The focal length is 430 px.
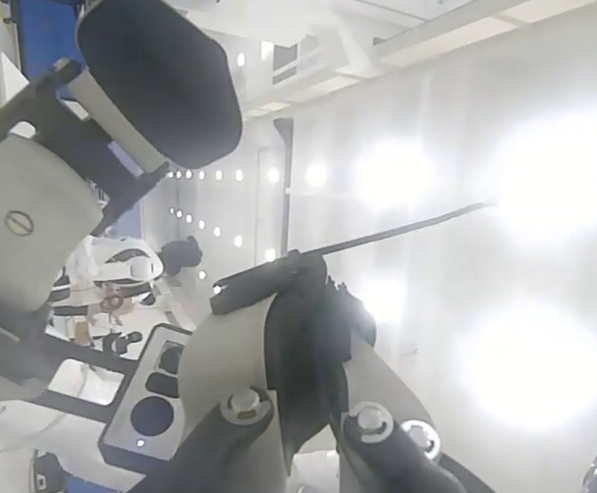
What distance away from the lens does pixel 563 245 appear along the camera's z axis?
2430 millimetres

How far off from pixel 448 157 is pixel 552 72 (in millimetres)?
852

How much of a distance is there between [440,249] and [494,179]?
0.750 m

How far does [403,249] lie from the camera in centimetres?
386.1

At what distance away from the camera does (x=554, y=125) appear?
2540mm

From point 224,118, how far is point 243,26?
4068 millimetres

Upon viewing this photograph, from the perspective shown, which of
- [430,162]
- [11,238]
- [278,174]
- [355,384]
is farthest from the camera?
[278,174]

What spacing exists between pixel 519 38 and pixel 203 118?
3.241 metres

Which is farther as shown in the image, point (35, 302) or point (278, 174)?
point (278, 174)

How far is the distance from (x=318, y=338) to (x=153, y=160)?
0.452 feet

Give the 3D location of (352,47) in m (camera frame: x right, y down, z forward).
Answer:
(0.436, -1.498, 3.684)

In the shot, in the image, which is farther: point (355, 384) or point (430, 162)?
point (430, 162)

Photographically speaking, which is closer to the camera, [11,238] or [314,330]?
[314,330]

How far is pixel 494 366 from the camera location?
271.4cm

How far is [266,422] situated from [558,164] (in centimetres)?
265.2

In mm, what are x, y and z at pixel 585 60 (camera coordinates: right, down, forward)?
(1543, -958, 2437)

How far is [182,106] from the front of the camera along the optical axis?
214 mm

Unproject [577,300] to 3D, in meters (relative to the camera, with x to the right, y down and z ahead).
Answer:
(1.527, 0.312, 2.289)

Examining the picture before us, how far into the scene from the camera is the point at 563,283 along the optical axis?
2.387 metres

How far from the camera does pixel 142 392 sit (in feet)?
0.620

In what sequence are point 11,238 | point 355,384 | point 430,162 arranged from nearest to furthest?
point 355,384
point 11,238
point 430,162

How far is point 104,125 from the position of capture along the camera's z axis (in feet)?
0.660

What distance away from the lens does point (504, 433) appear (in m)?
2.685
